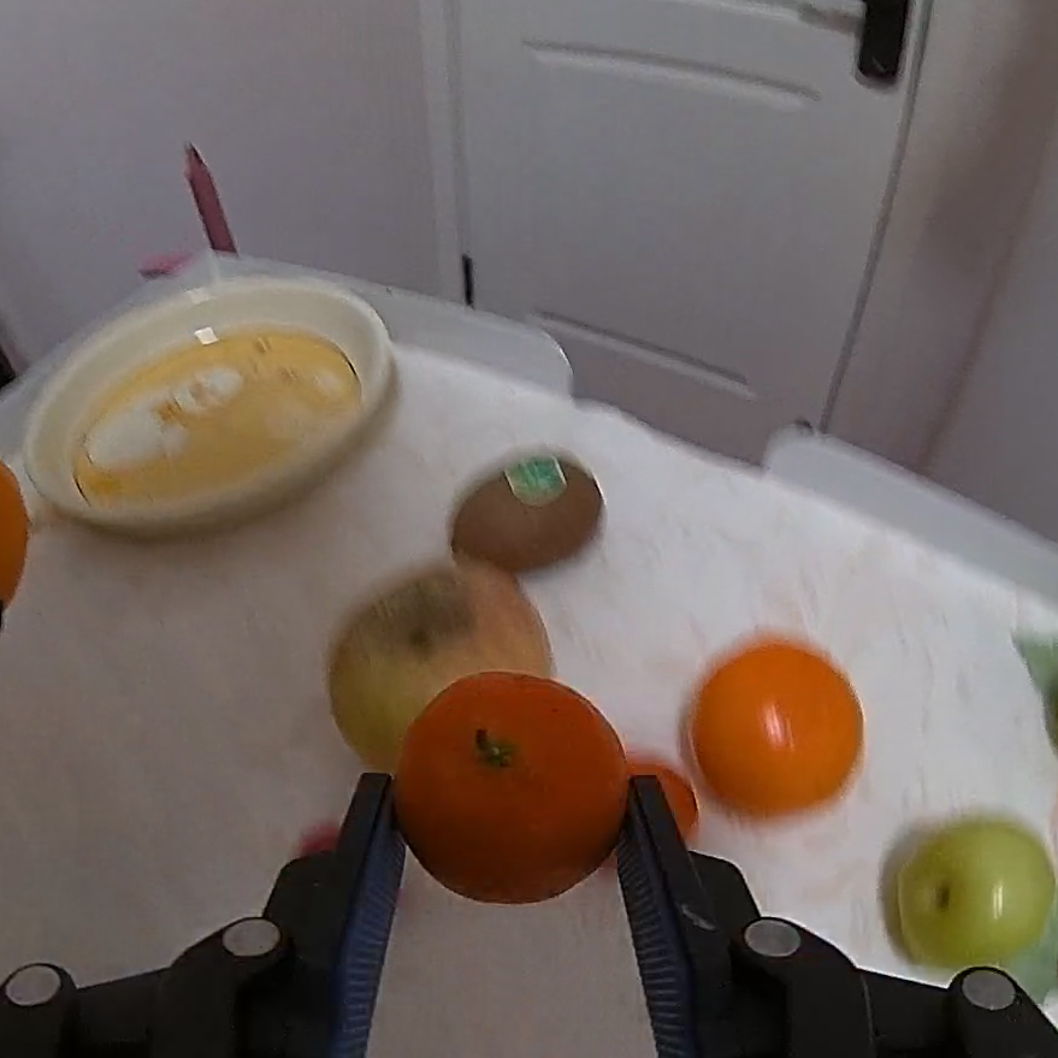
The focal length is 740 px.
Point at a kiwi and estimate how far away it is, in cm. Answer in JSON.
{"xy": [525, 515], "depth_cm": 27.3}
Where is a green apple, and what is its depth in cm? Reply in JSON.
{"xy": [980, 885], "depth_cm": 16.9}
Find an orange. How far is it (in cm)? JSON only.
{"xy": [773, 722], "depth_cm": 20.5}
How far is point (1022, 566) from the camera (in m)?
0.266
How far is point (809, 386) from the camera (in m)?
1.157
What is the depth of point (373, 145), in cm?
104.1
